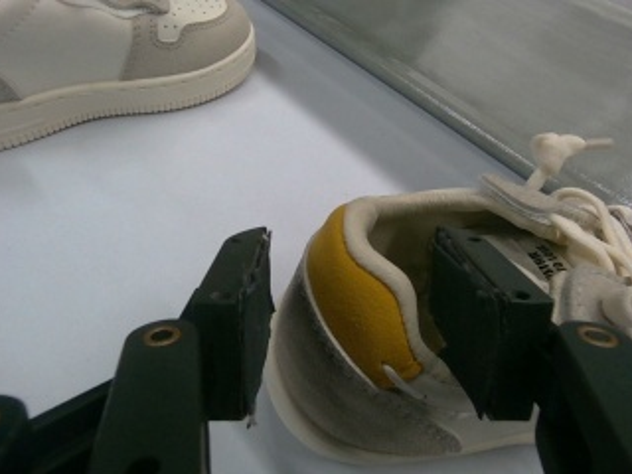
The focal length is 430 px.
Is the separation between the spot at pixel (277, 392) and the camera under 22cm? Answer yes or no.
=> yes
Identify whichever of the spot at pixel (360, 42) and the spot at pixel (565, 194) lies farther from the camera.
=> spot at pixel (360, 42)
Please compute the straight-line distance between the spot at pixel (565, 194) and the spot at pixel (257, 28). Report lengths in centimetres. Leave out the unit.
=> 23
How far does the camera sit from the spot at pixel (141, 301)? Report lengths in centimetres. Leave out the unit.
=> 15
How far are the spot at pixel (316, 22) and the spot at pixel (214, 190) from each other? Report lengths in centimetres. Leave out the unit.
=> 16
